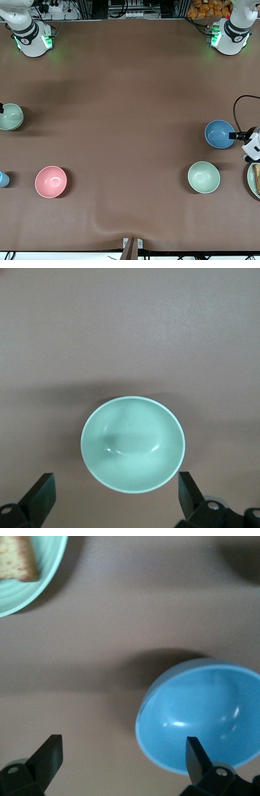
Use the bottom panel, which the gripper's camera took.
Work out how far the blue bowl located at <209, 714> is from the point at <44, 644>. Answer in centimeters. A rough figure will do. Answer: Around 20 centimeters
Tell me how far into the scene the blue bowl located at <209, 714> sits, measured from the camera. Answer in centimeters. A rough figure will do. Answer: Around 24 centimeters
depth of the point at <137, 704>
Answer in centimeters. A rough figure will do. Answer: Around 25 centimeters
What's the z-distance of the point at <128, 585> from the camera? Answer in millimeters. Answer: Around 194 millimeters
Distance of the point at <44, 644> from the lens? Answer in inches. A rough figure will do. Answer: Around 9 inches
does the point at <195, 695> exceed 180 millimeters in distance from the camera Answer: Yes
